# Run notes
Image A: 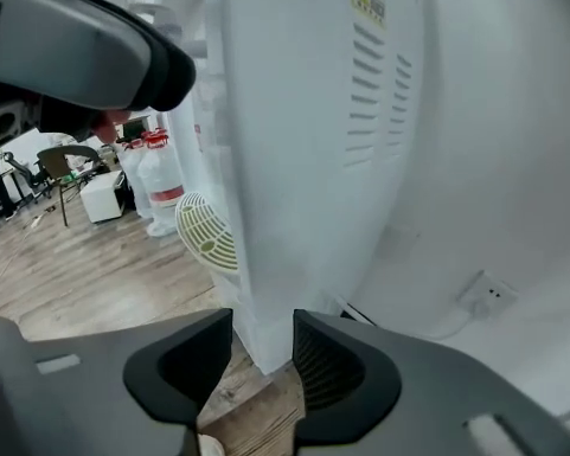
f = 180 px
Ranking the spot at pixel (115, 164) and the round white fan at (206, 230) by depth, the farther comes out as the spot at pixel (115, 164).
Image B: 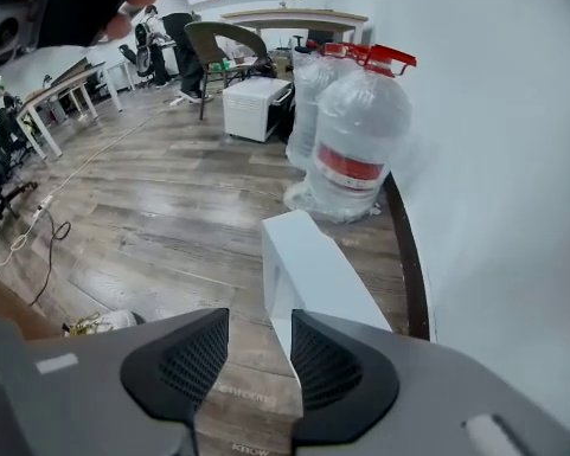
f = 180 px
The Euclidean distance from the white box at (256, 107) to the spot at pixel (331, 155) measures 535 mm.
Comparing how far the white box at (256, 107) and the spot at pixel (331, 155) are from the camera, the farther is the white box at (256, 107).
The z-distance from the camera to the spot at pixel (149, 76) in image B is 2399 mm.
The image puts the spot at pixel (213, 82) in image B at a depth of 1950 mm.
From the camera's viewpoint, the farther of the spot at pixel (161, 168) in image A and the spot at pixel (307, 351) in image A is the spot at pixel (161, 168) in image A.
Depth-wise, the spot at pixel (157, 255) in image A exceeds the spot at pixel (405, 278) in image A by 392 mm.
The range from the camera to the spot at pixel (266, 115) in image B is 789 mm.
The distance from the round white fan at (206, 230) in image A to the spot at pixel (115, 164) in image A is 3795 mm.
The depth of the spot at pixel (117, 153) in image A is 783 mm.
